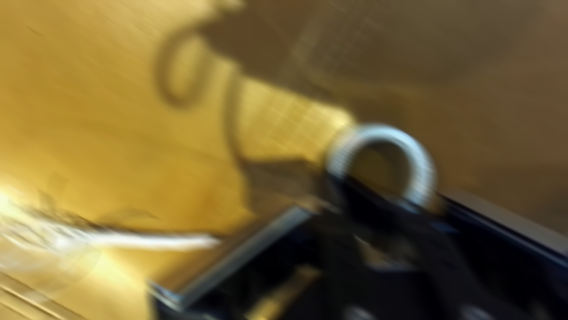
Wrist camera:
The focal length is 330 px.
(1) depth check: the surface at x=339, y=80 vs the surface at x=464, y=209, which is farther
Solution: surface at x=339, y=80
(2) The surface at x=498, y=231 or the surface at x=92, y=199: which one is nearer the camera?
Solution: surface at x=498, y=231
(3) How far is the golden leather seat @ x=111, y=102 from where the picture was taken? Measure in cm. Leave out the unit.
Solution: 17.5
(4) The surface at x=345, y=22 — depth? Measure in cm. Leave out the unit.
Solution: 14.9
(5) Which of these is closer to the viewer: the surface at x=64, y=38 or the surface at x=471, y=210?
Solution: surface at x=471, y=210
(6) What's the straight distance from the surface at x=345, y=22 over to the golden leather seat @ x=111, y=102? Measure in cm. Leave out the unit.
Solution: 12.7
